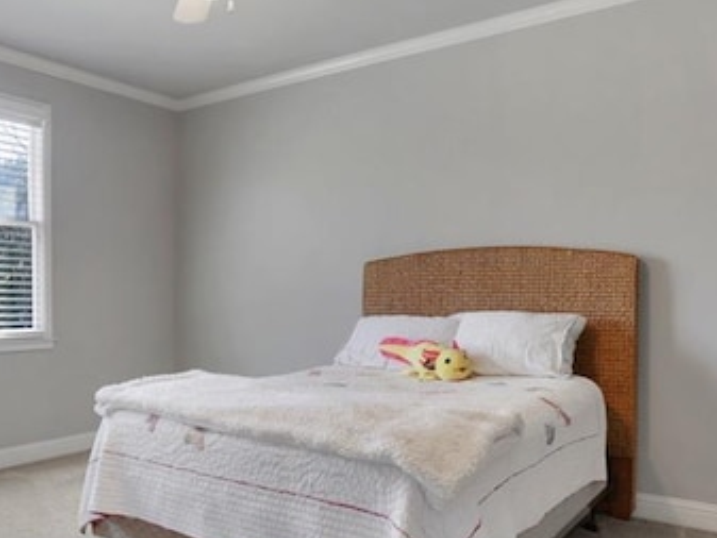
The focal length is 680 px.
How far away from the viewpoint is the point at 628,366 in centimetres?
348

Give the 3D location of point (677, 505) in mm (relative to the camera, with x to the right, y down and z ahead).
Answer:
(1490, 1132, 3451)

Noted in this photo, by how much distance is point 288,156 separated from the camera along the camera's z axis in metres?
4.70

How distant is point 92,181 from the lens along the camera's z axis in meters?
4.55

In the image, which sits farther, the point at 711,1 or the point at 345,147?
the point at 345,147

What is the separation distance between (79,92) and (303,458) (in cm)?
354

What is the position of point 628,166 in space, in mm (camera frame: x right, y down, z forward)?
(1301, -496, 3620)

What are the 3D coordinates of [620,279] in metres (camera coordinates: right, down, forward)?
(1.24, 0.06, 3.52)

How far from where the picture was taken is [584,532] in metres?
3.26

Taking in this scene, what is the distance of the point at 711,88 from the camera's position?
3.46 m

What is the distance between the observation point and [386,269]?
13.7 ft

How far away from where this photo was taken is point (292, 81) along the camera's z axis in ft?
15.4

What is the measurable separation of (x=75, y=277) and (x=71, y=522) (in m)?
1.89

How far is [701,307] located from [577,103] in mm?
1177

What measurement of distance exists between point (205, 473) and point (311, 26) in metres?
2.67

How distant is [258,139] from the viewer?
4.85 metres

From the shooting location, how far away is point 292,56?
4340mm

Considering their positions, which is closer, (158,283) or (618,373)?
(618,373)

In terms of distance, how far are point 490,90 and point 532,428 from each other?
2203mm

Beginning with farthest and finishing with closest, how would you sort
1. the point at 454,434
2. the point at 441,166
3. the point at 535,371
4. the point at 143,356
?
the point at 143,356 → the point at 441,166 → the point at 535,371 → the point at 454,434

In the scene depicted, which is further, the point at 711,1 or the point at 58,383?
the point at 58,383

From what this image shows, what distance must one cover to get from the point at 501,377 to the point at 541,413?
78 cm

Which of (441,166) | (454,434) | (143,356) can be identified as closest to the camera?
(454,434)
